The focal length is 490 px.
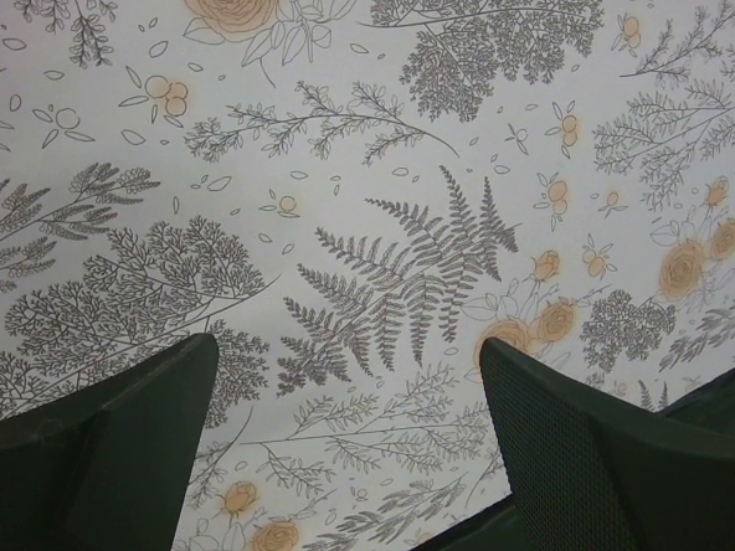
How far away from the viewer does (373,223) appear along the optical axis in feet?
0.81

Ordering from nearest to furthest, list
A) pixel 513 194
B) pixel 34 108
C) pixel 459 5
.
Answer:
1. pixel 34 108
2. pixel 459 5
3. pixel 513 194

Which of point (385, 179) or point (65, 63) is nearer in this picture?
point (65, 63)

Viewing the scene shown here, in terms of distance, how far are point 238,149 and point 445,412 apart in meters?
0.19

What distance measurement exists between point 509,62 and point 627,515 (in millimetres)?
232

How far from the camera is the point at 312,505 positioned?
0.915ft

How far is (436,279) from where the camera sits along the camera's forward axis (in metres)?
0.27

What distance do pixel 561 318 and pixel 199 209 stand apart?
226 millimetres

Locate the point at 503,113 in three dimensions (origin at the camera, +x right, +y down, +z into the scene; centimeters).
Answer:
(7.0, -8.4, 25.6)

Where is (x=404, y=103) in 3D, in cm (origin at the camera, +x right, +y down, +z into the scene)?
(1.7, -8.2, 23.5)

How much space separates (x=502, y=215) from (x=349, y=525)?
0.675 feet

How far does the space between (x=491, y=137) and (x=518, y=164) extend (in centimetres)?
2.4

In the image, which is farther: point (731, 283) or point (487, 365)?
point (731, 283)

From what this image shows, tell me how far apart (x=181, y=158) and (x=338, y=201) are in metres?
0.07

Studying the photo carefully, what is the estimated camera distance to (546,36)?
0.832ft

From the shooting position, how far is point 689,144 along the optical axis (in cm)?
31.0

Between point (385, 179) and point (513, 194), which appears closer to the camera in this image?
point (385, 179)

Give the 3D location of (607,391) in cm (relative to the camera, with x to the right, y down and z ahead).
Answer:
(16.9, 8.2, 34.5)

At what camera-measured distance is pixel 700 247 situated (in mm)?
340

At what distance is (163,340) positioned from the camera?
0.731 feet

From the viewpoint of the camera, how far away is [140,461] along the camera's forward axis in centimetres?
9.6

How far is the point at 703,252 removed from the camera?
0.34 meters

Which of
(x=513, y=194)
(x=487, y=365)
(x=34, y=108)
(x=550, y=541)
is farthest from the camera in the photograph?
(x=513, y=194)
